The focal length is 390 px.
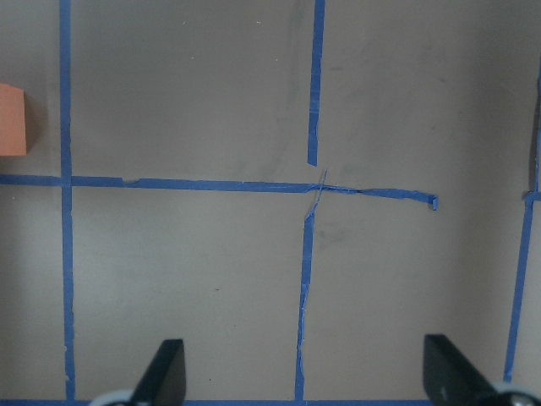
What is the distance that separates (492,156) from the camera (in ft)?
1.353

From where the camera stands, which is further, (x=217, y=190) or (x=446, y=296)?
(x=446, y=296)

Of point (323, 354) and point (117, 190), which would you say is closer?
point (117, 190)

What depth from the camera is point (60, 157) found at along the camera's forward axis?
386mm

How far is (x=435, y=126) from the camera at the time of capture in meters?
0.405

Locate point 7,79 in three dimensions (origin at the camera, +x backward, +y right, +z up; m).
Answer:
(-0.374, -0.254, 0.120)

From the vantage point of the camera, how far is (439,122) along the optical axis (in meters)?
0.404

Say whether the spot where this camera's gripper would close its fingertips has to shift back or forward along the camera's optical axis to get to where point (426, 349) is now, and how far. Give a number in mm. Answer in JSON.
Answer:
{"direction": "back", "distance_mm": 18}

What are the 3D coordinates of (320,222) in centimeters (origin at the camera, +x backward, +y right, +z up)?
(-41.1, 5.1, -1.9)

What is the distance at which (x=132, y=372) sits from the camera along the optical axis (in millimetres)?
419

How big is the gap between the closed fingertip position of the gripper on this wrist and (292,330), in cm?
27.5

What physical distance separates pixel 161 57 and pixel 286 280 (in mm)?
256

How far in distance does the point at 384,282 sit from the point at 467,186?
13.5 cm

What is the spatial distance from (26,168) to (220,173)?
0.623 feet

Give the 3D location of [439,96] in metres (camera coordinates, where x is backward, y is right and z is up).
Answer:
(-0.401, 0.171, 0.110)

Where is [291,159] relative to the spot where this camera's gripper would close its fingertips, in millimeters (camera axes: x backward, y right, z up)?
(-240, 8, 104)

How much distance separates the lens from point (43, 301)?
15.87 inches

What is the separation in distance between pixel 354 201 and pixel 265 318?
15.6 cm

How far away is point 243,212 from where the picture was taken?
0.404 m

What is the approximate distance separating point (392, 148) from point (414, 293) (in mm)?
159

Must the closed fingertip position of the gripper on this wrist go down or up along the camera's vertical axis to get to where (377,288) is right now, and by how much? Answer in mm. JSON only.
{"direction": "down", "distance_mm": 33}

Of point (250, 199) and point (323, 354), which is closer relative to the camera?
point (250, 199)

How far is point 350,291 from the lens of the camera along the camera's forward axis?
42.2 cm

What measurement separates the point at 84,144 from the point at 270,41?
0.686ft

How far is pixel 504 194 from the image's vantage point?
16.47 inches
